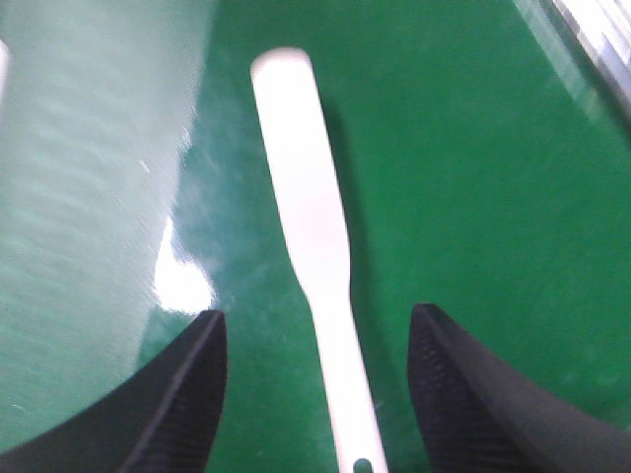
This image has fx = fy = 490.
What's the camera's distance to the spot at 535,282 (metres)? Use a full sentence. The range from the camera to the spot at 535,282 is 0.347 metres.
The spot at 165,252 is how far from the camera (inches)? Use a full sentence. The distance from the camera to the spot at 165,252 is 13.6 inches.
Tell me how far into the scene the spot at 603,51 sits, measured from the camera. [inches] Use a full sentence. Relative to the camera, the spot at 603,51 sits at a depth of 14.7 inches.
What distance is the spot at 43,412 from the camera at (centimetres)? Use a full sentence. The estimated depth of the spot at 43,412 from the camera is 33.0 centimetres.
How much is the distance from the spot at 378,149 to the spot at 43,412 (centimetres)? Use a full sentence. The spot at 43,412 lies at a distance from the spot at 378,149 of about 29.5 centimetres.
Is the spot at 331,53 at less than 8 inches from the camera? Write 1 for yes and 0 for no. 0
